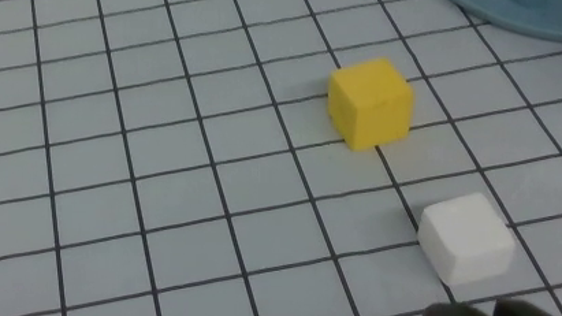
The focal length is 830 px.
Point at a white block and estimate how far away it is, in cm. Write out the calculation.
Pixel: (466, 242)
Endpoints: (455, 198), (477, 280)
Apparent span = sqrt((477 - 455)^2 + (280 - 198)^2) = 85 px
Real span ≈ 4.2 cm
Distance from the camera = focal length * real span / apparent span = 830 * 4.2 / 85 = 41.0 cm
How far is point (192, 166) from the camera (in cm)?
50.0
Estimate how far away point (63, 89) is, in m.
0.559
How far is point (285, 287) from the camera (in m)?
0.434
